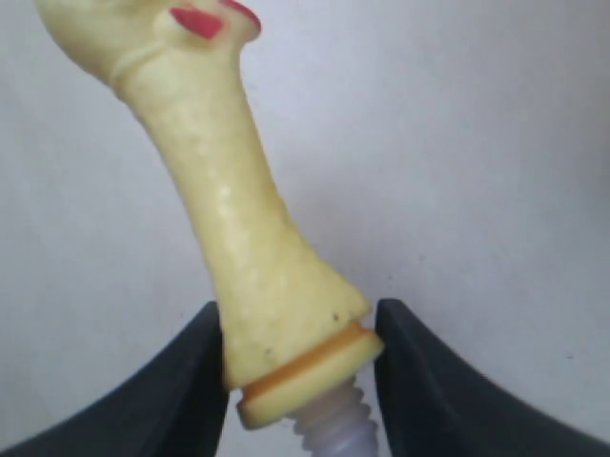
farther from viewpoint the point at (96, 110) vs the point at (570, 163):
The point at (96, 110)
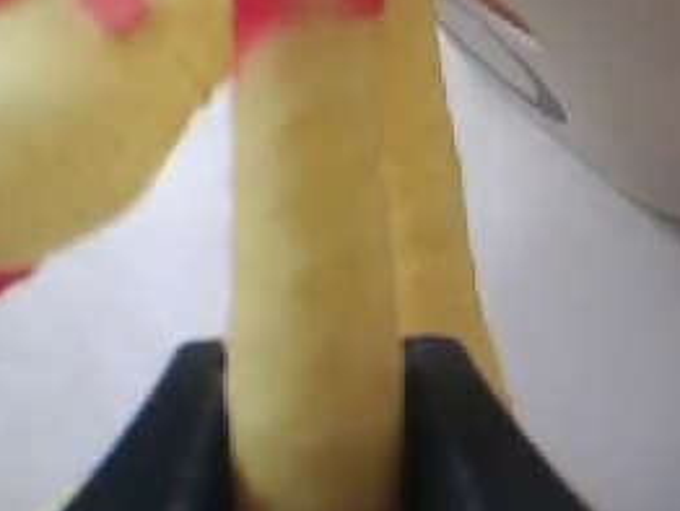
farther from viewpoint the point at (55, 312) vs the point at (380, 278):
The point at (55, 312)
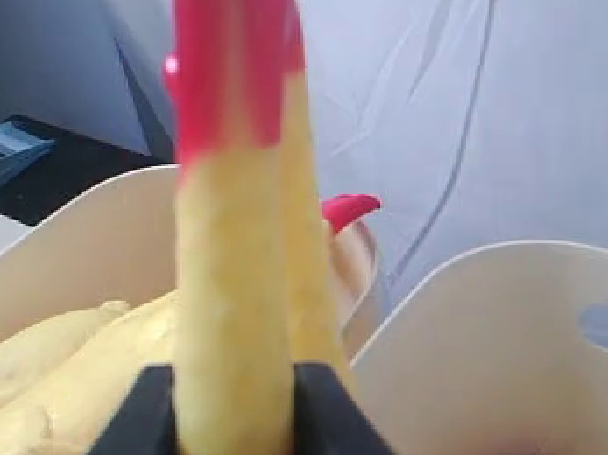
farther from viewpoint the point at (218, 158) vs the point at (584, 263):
The point at (584, 263)
